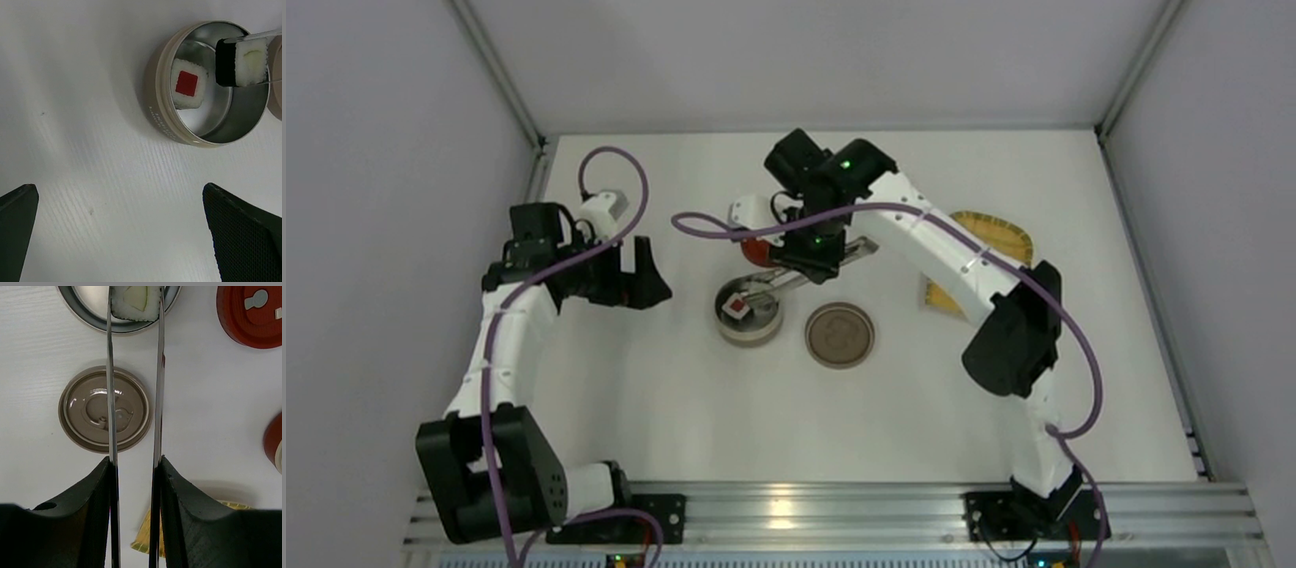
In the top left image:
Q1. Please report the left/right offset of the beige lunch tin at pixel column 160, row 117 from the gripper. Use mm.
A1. Should be 39 mm right.

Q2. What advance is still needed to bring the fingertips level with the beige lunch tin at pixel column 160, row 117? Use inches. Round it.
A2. 5 in more.

